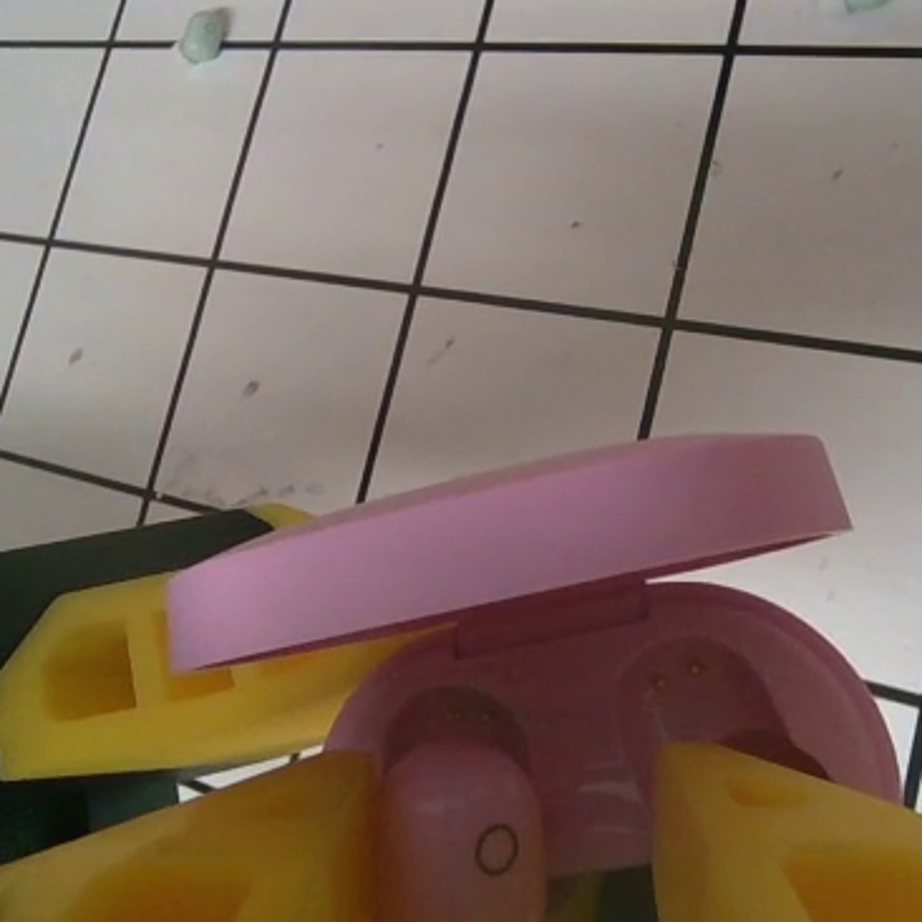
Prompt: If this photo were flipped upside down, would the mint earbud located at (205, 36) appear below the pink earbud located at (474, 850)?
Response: Yes.

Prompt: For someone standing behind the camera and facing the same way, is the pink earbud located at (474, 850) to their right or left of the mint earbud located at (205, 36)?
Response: Right.

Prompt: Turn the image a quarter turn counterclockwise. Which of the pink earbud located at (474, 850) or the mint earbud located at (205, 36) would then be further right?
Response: The pink earbud.

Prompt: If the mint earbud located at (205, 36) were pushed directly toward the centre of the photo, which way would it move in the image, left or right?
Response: Right.

